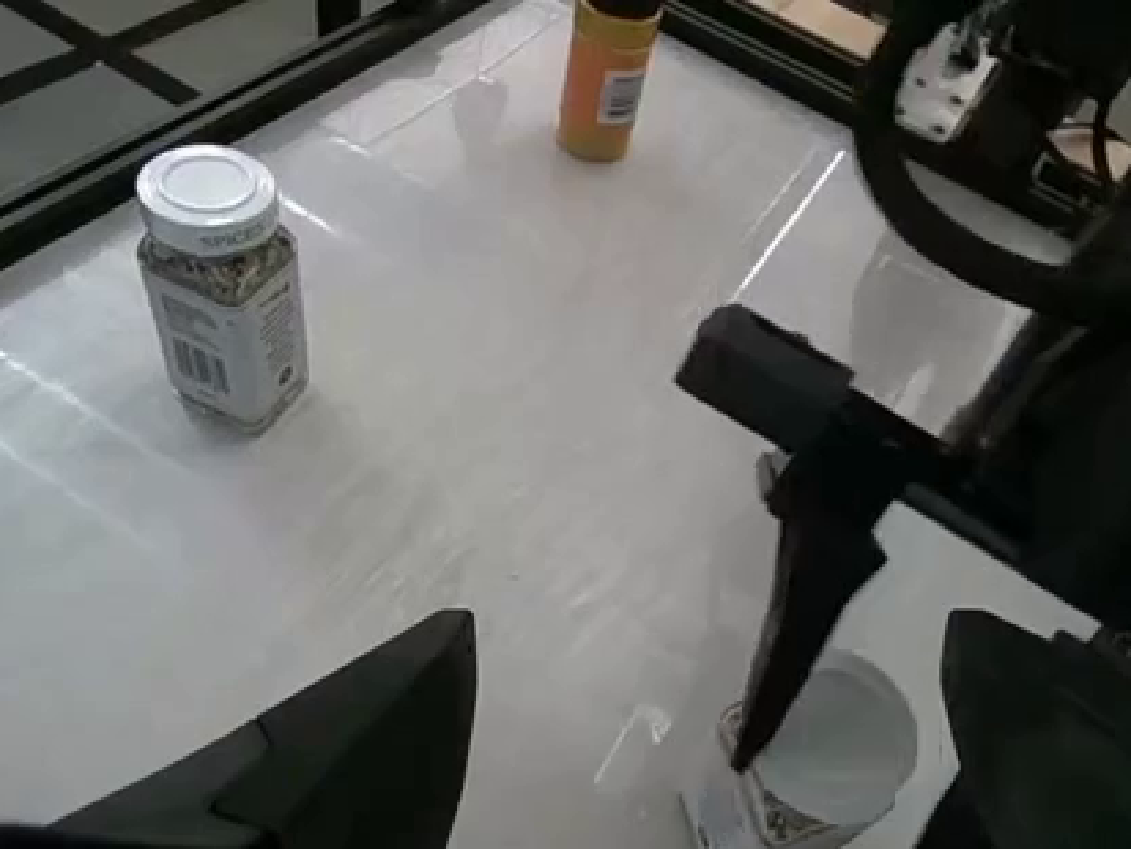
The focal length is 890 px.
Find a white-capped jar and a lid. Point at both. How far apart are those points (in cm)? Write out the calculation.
White-capped jar: pixel (214, 245), depth ≈ 29.9 cm
Lid: pixel (204, 187), depth ≈ 30.2 cm
Offset in the image plane ≈ 2.1 cm
Depth offset = 30.2 - 29.9 = 0.3 cm
Distance = sqrt(offset in the image plane^2 + depth offset^2) = sqrt(2.1^2 + 0.3^2) = 2.1 cm
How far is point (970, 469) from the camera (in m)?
0.196
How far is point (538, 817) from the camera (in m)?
0.311
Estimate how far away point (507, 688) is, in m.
0.336
